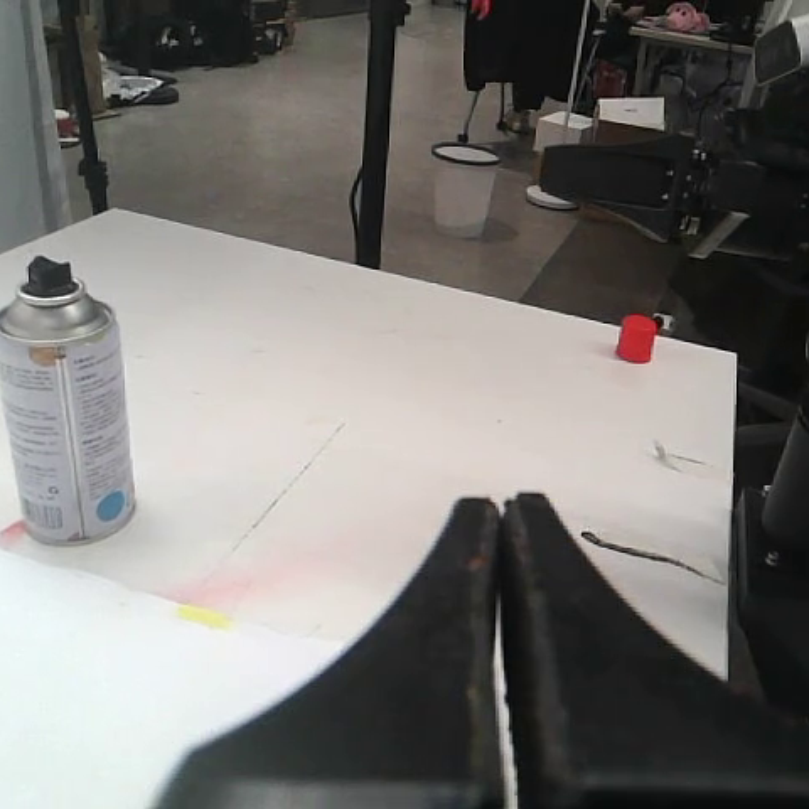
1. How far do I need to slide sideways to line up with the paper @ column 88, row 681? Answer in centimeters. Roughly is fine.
20 cm left or so.
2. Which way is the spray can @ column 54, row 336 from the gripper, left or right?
Easy: left.
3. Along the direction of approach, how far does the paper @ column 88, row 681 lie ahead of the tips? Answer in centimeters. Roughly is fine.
About 23 cm along the axis.
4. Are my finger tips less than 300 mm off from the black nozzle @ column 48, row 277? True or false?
false
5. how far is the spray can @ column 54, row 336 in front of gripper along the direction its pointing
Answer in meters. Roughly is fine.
About 0.29 m along the axis.
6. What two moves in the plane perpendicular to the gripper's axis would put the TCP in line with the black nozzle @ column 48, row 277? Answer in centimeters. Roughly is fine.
Shift 22 cm left and 3 cm down.
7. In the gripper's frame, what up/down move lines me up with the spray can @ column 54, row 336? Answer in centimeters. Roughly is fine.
Move the gripper 6 cm down.
